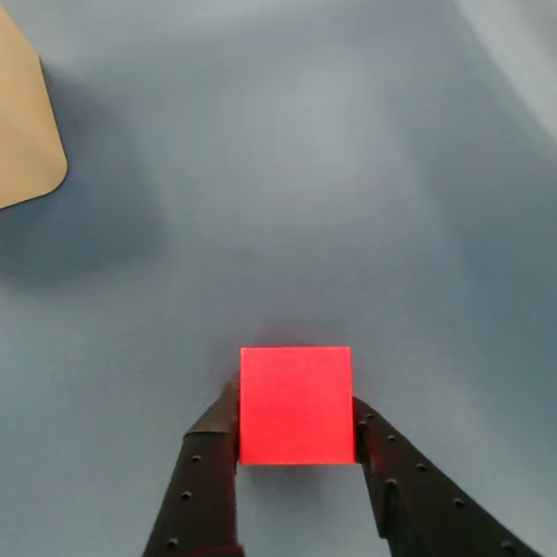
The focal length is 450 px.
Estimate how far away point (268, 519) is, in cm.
15.8
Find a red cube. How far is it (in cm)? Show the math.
Pixel: (296, 385)
Edge pixels: (296, 347), (296, 464)
Span in the image = 464 - 347 = 117 px
Physical span ~ 3.4 cm
Distance = focal length * physical span / span in the image = 450 * 3.4 / 117 = 13.1 cm
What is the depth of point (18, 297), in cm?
17.6
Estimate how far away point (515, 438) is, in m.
0.168
